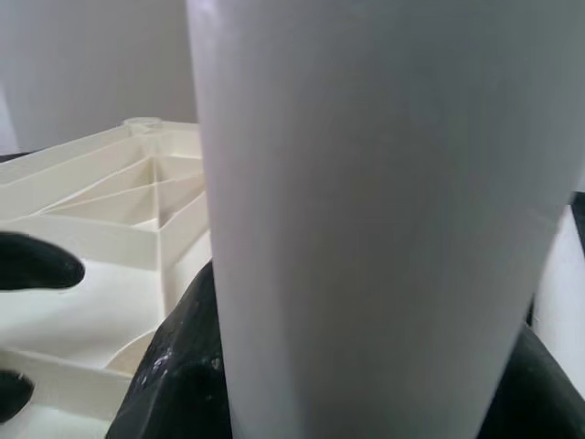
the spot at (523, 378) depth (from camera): 0.062 m.
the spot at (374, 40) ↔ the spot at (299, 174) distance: 0.018 m.
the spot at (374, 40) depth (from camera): 0.041 m.
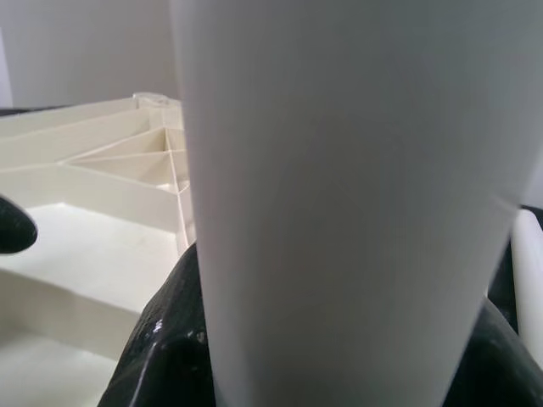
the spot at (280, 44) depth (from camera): 0.044 m.
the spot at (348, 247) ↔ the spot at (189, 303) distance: 0.030 m.
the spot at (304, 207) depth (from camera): 0.051 m.
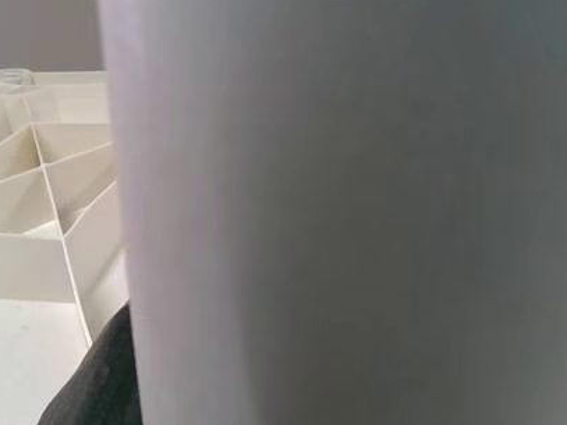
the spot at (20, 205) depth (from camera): 0.294 m.
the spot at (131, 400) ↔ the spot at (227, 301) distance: 0.019 m.
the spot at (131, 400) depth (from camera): 0.062 m.
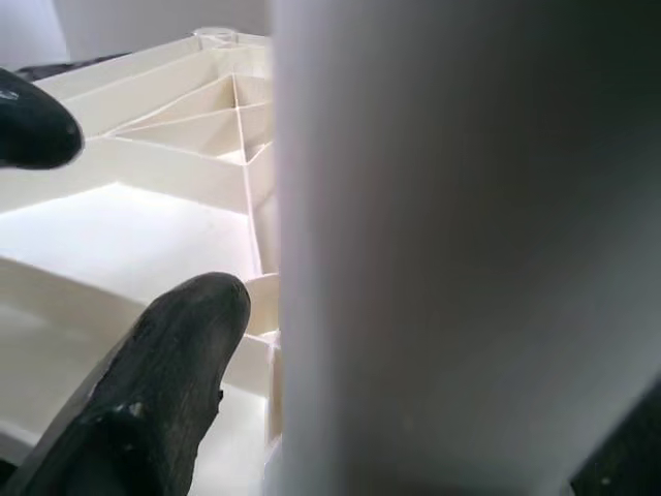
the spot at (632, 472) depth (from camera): 0.061 m.
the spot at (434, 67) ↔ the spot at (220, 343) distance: 0.057 m.
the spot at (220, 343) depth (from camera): 0.074 m.
